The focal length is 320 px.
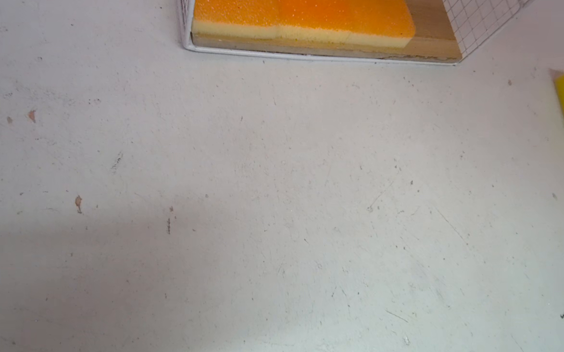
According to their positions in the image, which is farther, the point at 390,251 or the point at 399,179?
the point at 399,179

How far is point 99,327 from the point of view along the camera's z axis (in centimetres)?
18.7

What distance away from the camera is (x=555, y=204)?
361 mm

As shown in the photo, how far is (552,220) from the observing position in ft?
1.151

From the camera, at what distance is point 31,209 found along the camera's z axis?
0.196 m

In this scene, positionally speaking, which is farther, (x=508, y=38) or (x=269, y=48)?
(x=508, y=38)

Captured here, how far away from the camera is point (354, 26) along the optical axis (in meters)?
0.296

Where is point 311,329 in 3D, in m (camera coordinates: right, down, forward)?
(0.021, 0.104, 0.227)

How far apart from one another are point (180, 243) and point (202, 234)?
0.052ft

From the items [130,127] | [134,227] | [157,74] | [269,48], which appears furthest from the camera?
[269,48]

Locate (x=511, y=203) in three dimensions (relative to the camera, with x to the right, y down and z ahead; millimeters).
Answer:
(239, 28, 337)

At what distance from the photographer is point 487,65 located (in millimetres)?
400

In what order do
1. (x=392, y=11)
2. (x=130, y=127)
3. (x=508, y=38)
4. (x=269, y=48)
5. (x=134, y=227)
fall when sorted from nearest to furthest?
1. (x=134, y=227)
2. (x=130, y=127)
3. (x=269, y=48)
4. (x=392, y=11)
5. (x=508, y=38)

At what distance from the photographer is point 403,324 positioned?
0.828 feet

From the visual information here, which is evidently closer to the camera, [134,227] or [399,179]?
[134,227]

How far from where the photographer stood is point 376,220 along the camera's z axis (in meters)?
0.276

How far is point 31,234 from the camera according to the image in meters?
0.191

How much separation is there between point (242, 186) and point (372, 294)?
130 millimetres

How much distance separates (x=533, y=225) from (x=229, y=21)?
35.5 centimetres

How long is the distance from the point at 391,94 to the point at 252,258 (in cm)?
21.1

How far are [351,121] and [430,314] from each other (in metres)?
0.170

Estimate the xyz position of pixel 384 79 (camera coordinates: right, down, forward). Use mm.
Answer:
(104, -90, 334)

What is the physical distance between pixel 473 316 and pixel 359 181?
5.87 inches
